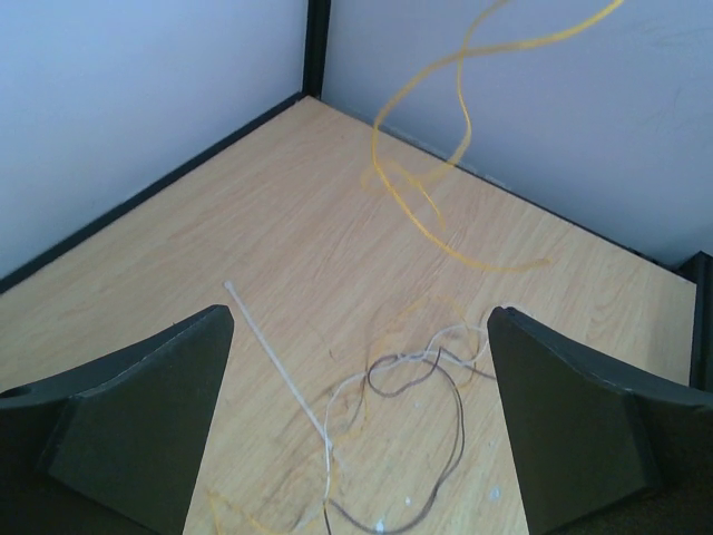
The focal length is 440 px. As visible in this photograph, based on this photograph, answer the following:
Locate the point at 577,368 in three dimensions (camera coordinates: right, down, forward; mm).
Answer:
(45, 20, 88)

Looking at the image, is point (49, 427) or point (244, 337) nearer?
point (49, 427)

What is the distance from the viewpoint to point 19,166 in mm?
455

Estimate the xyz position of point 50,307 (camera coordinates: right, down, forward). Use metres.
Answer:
(-0.327, 0.041, 0.461)

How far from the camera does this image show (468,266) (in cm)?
58.9

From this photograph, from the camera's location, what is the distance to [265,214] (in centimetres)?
59.4

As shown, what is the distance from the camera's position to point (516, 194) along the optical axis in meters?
0.776

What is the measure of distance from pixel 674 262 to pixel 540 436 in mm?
767

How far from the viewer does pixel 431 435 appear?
17.26 inches

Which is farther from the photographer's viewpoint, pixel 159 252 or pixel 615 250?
pixel 615 250

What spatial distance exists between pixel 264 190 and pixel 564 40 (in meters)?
0.466

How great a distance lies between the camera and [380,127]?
83.4cm

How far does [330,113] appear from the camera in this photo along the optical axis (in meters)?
0.768

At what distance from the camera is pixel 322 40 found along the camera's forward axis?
0.782 m

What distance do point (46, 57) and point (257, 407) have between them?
1.324 ft

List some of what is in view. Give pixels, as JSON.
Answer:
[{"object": "white zip tie", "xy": [273, 357]}]

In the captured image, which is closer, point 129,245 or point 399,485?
point 399,485

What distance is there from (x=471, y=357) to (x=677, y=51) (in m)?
0.461
